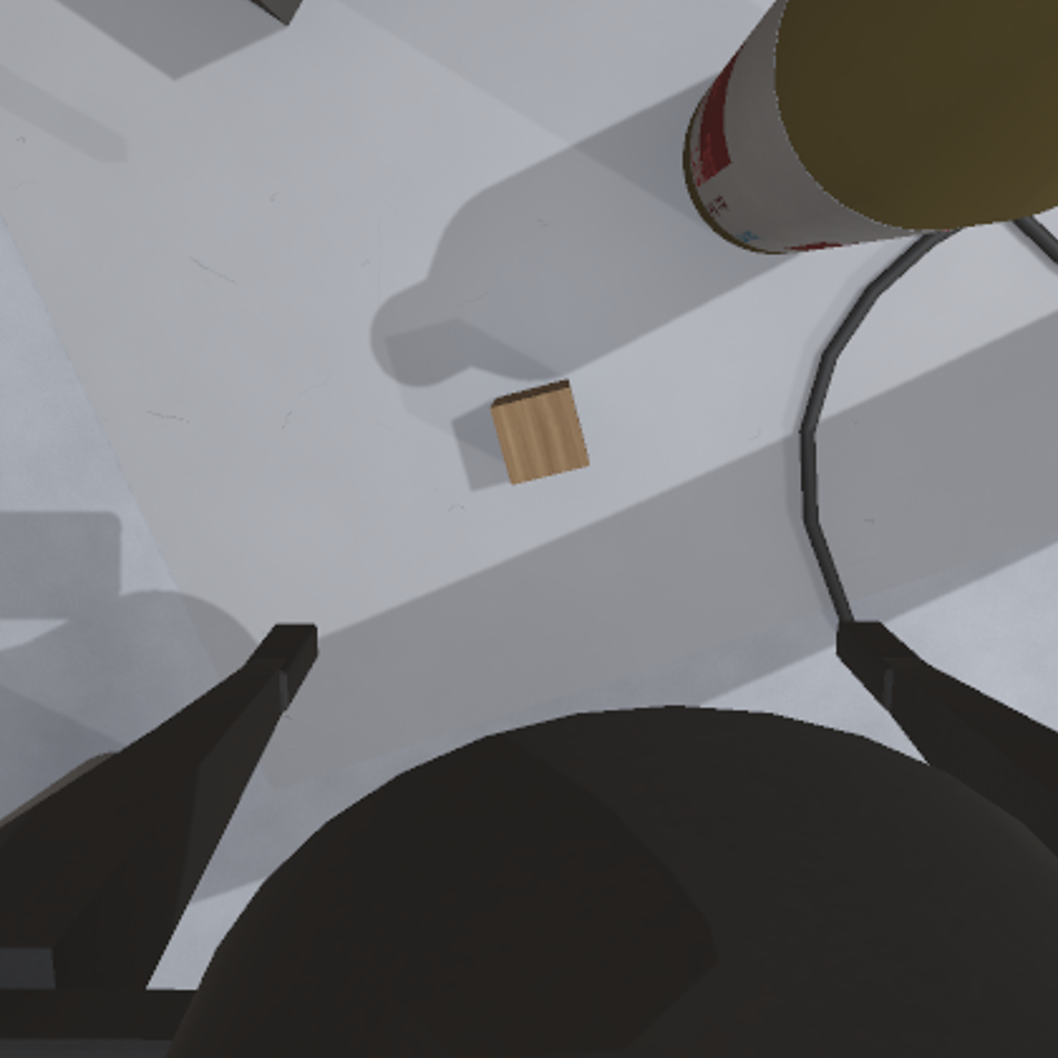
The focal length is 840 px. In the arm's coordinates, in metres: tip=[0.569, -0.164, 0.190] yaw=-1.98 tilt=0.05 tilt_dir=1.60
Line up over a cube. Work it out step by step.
Cube: at (540, 432)
Going straight down, the gripper lands at: (566, 482)
Gap right in the image ≈ -0.009 m
Gap up in the image ≈ 0.022 m
Image right, in the arm's axes = (cos(yaw), sin(yaw)) = (cos(-1.98), sin(-1.98)) = (-0.398, -0.917)
Image up, in the arm's axes = (-sin(yaw), cos(yaw)) = (0.917, -0.398)
Move = gap right · image right + gap up · image up = -0.009 · (-0.398, -0.917) + 0.022 · (0.917, -0.398) = (0.024, -0.001) m
Goal = tip + move = (0.569, -0.164) + (0.024, -0.001) = (0.593, -0.165) m
Length of the move = √(0.024² + (-0.001)²) = 0.024 m
Lined up before the move (within 0.02 m)? 0.024 ≥ 0.02, so no
